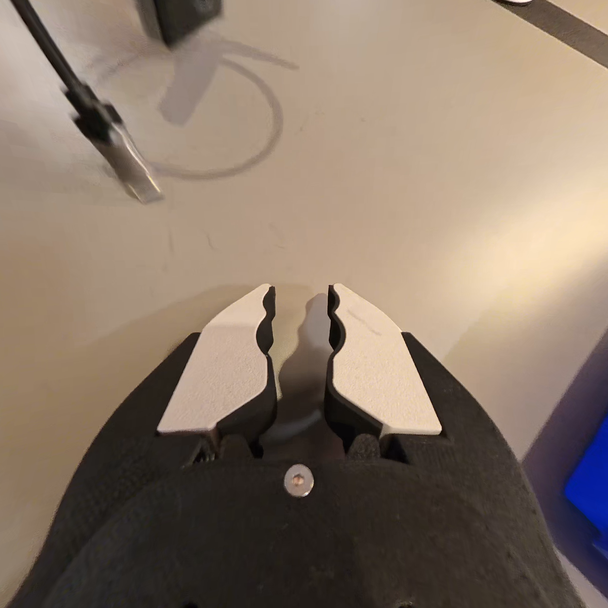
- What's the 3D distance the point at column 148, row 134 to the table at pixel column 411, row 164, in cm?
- 19 cm.
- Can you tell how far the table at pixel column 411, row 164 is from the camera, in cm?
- 19 cm.
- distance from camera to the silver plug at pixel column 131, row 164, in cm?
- 15 cm.
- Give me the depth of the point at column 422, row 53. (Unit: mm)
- 227 mm.
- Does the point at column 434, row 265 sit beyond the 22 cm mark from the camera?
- No.
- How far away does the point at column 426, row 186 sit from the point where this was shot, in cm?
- 19 cm.
